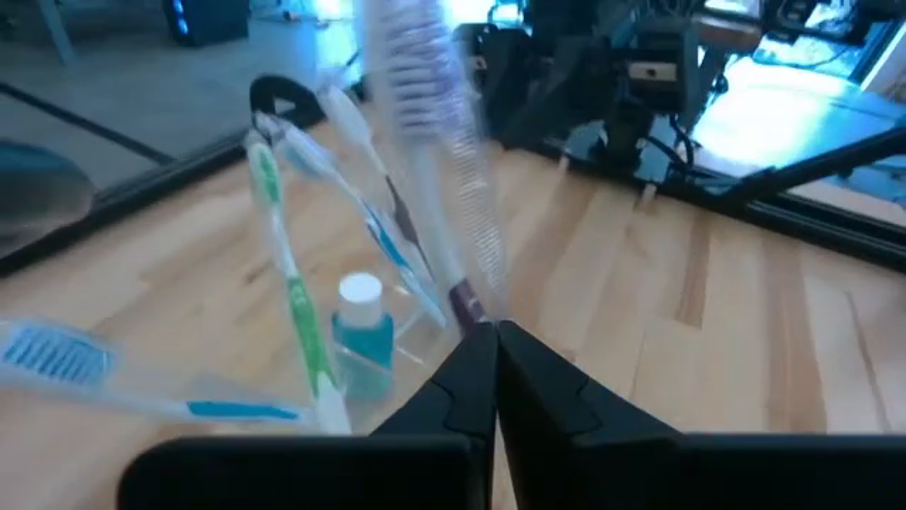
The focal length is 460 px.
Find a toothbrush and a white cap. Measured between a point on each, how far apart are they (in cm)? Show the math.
Toothbrush: at (58, 363), depth ~ 12.8 cm
White cap: at (360, 284), depth ~ 24.3 cm
Difference across the image ~ 6.3 cm
Depth difference = 24.3 - 12.8 = 11.5 cm
Distance = sqrt(difference across the image**2 + depth difference**2) = sqrt(6.3**2 + 11.5**2) = 13.1 cm
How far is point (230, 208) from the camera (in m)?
0.44
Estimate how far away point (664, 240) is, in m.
0.48
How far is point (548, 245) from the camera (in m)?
0.45
